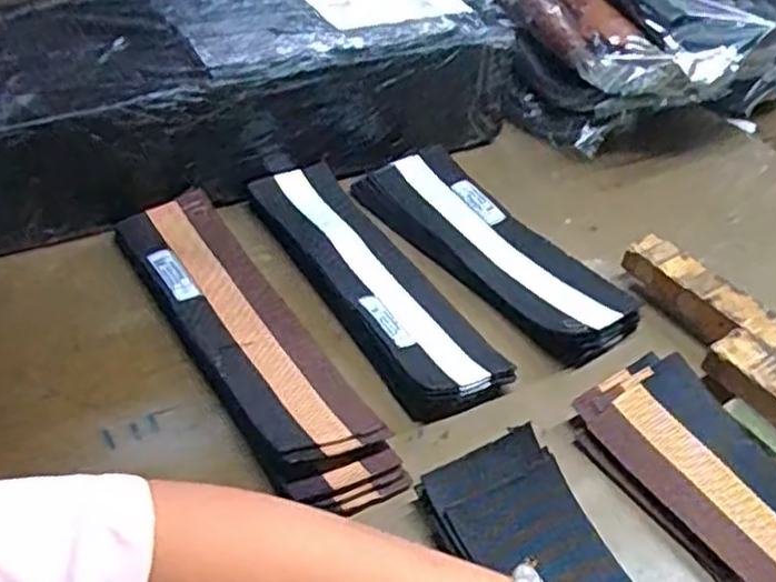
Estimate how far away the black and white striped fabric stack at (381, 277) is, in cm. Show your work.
Endpoints: (262, 178), (473, 407)
True span ≈ 25.5 cm
Span in the image = √((473 − 262)² + (407 − 178)²) = 311 px
Focal length ≈ 790 px
Depth = focal length × true span ÷ span in the image = 790 × 25.5 ÷ 311 = 64.8 cm
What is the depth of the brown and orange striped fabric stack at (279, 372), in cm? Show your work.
Endpoints: (161, 203), (360, 512)
True span ≈ 27.1 cm
Span in the image = √((360 − 161)² + (512 − 203)²) = 368 px
Depth = focal length × true span ÷ span in the image = 790 × 27.1 ÷ 368 = 58.2 cm
